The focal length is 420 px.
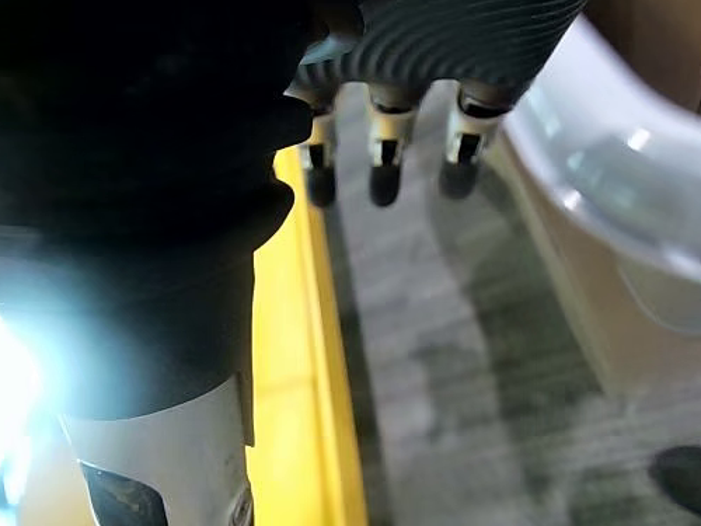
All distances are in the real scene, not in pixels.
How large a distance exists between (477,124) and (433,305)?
51.2 cm

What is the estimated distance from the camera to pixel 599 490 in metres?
0.48

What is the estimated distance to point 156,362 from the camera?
6.4 cm

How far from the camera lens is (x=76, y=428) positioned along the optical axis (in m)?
0.07

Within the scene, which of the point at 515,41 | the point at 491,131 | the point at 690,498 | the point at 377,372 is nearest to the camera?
the point at 515,41

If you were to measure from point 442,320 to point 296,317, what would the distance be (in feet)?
0.70

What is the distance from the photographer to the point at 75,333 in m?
0.06

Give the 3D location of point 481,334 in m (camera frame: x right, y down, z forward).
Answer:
(0.176, 0.096, 0.582)

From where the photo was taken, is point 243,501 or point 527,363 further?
point 527,363

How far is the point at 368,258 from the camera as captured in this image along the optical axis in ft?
2.28

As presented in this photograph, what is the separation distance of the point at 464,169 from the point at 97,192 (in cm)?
12.4

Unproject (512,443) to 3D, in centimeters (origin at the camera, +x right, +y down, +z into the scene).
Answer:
(19.4, 21.7, 52.4)

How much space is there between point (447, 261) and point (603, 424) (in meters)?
0.27

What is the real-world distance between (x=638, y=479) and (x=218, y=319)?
561 millimetres

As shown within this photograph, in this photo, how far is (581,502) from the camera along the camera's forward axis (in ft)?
1.58

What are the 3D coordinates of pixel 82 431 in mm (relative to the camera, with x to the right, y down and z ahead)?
(-44, 27, 67)

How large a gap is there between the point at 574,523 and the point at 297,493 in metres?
0.31

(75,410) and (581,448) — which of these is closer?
(75,410)

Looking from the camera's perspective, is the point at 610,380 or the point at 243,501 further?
the point at 610,380

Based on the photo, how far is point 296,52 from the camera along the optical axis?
6.0 centimetres

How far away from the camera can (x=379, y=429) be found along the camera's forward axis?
0.59 meters

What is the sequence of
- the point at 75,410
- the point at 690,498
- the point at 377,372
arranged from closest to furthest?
the point at 75,410, the point at 690,498, the point at 377,372

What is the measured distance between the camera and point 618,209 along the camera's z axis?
0.506ft
